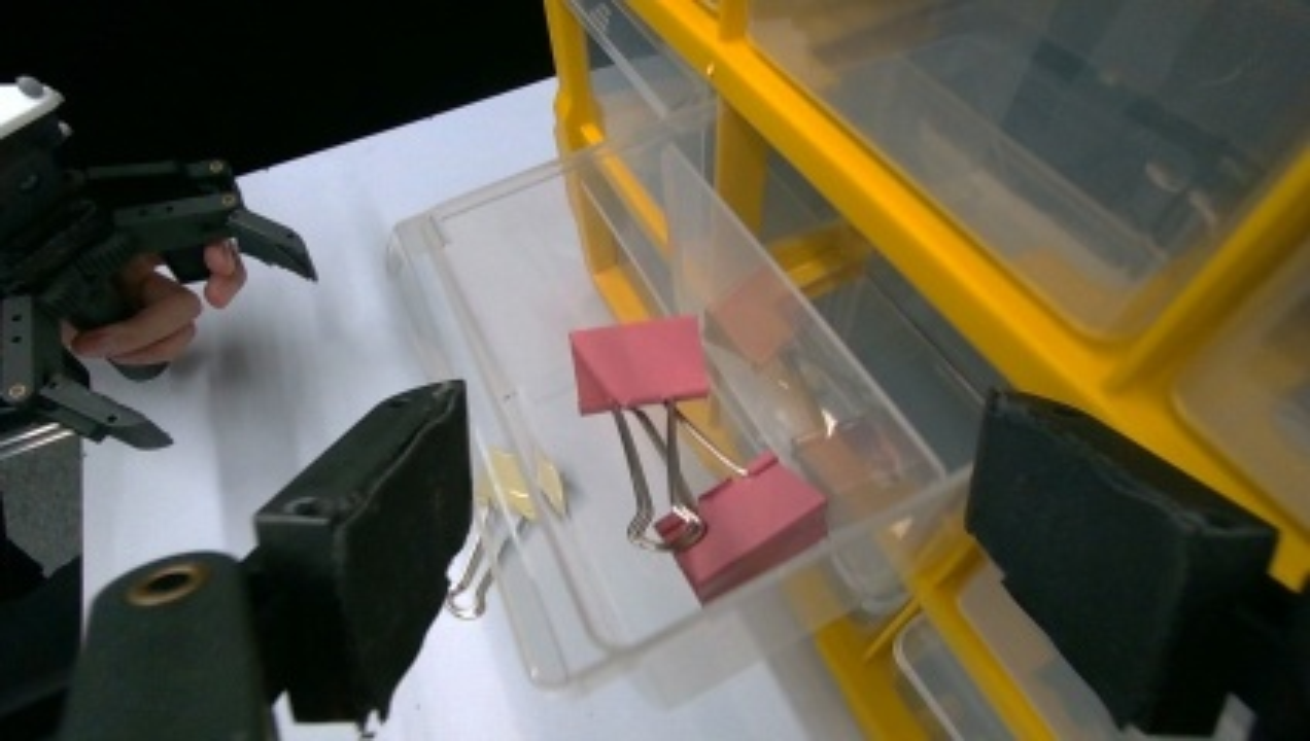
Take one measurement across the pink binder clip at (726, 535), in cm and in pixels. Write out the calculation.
Real size ≈ 4.1 cm
Opposite edges: (681, 563), (808, 486)
Apparent size = √((808 − 681)² + (563 − 486)²) = 149 px
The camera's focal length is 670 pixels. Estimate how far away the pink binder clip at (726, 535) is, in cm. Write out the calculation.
Distance from the camera = focal length × real size / apparent size = 670 × 4.1 / 149 = 18.4 cm
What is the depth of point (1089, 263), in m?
0.106
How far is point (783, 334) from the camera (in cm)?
16.3
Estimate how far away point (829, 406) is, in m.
0.157
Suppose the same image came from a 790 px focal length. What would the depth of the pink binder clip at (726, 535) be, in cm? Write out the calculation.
Distance from the camera = focal length × real size / apparent size = 790 × 4.1 / 149 = 21.7 cm
